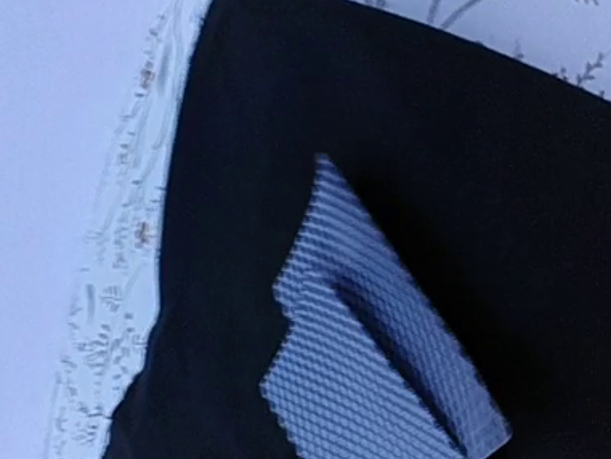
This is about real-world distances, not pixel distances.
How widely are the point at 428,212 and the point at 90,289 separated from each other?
0.913ft

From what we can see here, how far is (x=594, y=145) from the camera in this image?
0.101 meters

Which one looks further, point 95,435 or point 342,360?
point 95,435

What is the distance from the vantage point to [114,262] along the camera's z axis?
315 millimetres

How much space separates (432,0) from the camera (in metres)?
0.153

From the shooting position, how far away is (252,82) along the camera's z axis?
7.34 inches

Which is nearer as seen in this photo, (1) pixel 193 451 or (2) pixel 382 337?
(2) pixel 382 337

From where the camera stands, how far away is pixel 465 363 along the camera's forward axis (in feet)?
0.373

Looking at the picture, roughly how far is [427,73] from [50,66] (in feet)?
0.791

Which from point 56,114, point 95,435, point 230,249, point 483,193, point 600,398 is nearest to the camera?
point 600,398

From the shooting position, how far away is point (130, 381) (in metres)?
0.289

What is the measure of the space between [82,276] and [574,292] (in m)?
0.330

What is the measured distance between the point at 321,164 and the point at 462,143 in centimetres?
4.2

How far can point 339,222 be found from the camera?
14.5 centimetres

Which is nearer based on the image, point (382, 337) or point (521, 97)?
point (521, 97)

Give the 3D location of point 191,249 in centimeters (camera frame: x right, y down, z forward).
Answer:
(-4.7, 0.8, 22.3)

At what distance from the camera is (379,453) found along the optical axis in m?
0.140

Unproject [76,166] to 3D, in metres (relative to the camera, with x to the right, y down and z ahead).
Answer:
(-0.146, -0.041, 0.326)

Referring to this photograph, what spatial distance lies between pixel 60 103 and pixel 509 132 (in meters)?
0.271

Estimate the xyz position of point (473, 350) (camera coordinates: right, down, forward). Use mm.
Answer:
(39, 28, 121)

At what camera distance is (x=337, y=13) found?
156 mm

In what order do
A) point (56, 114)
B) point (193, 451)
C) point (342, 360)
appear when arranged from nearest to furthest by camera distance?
point (342, 360), point (193, 451), point (56, 114)

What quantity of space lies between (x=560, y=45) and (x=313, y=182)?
0.081 m
